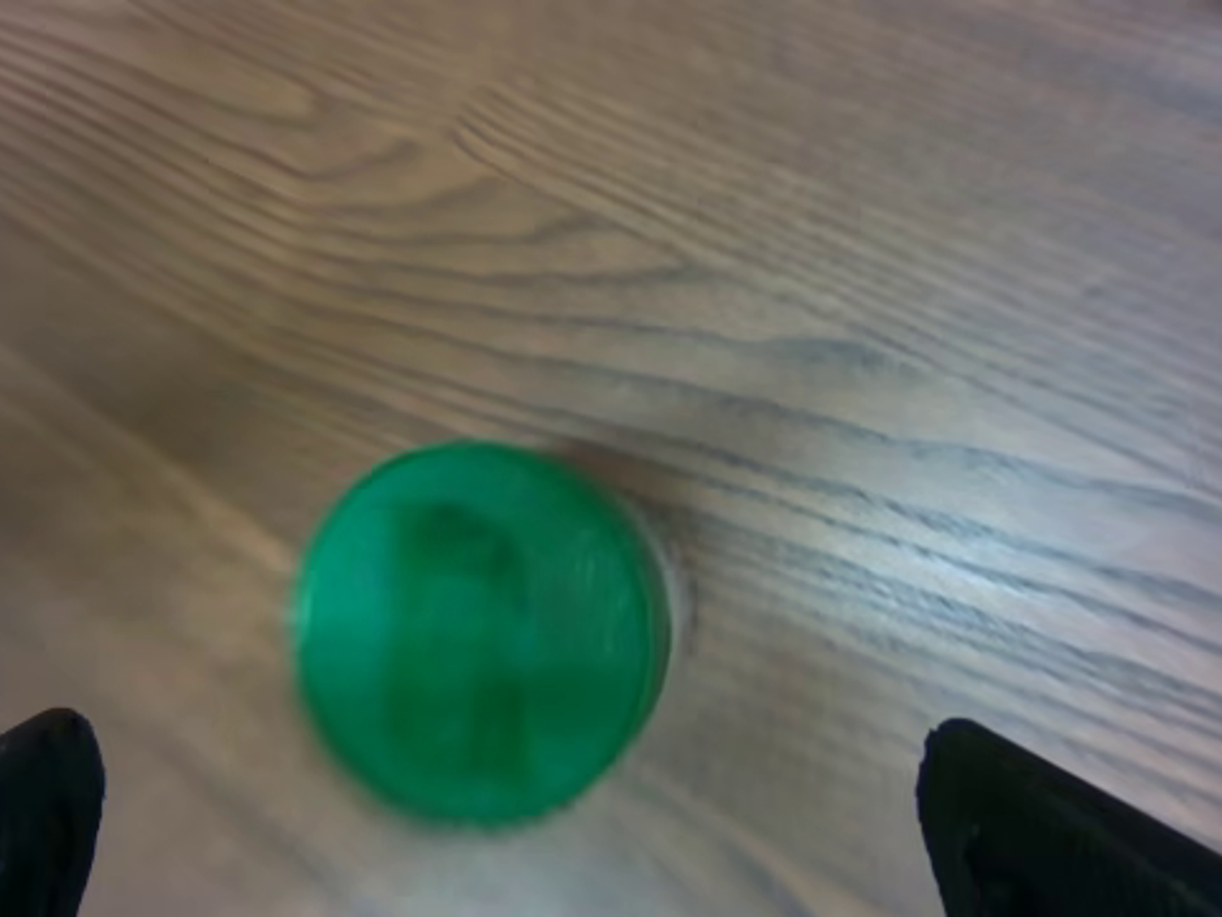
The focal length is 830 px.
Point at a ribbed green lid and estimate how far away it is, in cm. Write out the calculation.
Location: (479, 589)
Edges: (345, 497), (610, 762)
Size in the image = √((610 - 345)² + (762 - 497)²) = 375 px
Actual size ≈ 6.5 cm
Depth = focal length × actual size / size in the image = 830 × 6.5 / 375 = 14.4 cm
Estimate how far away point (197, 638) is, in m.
0.250
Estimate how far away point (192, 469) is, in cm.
25.8
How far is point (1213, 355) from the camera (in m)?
0.193
